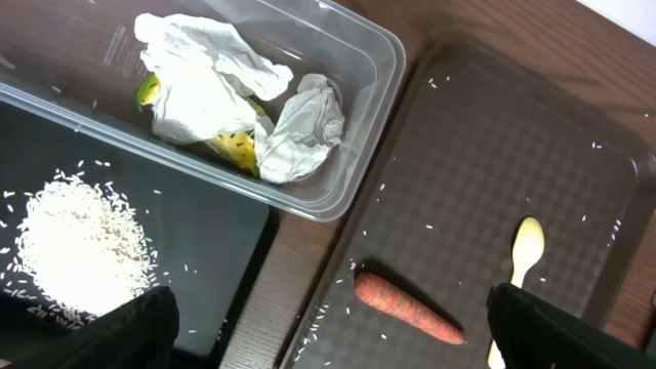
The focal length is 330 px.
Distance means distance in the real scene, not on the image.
### dist pixel (188, 119) to pixel (183, 264)?
12.7 centimetres

### dist pixel (386, 282) to pixel (408, 54)?
21.8 centimetres

### dist pixel (76, 179) to pixel (616, 313)?
56.0 centimetres

### depth of pixel (188, 119)
27.0 centimetres

### what depth is pixel (76, 179) at
27.5 centimetres

